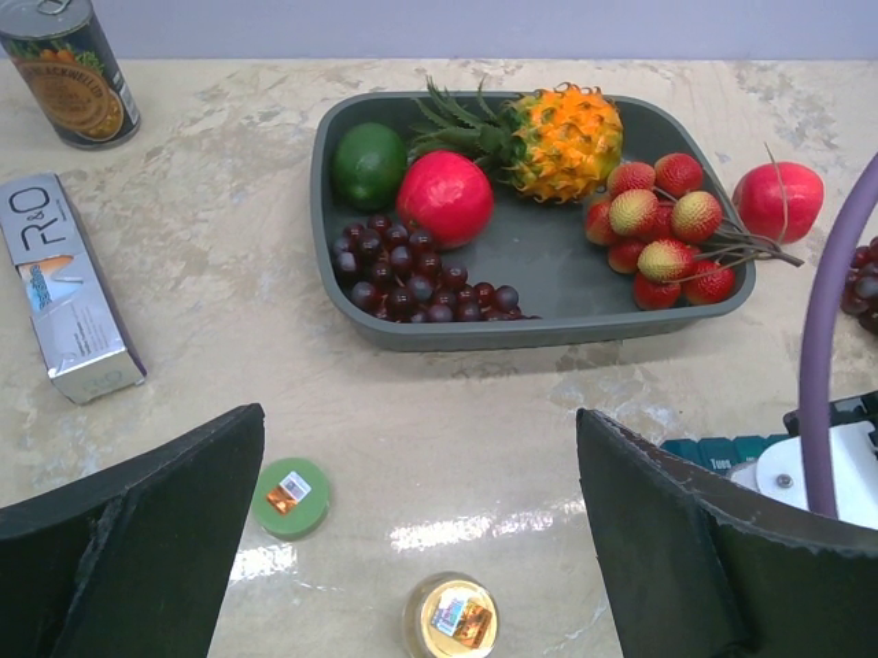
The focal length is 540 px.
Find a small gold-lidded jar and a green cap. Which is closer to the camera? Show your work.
Small gold-lidded jar: pixel (449, 617), depth ≈ 25.0 cm
Green cap: pixel (291, 496), depth ≈ 34.3 cm
Comparison: 25.0 < 34.3
Answer: small gold-lidded jar
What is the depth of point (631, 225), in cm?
41.5
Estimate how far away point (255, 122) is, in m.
0.535
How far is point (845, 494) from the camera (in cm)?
20.8
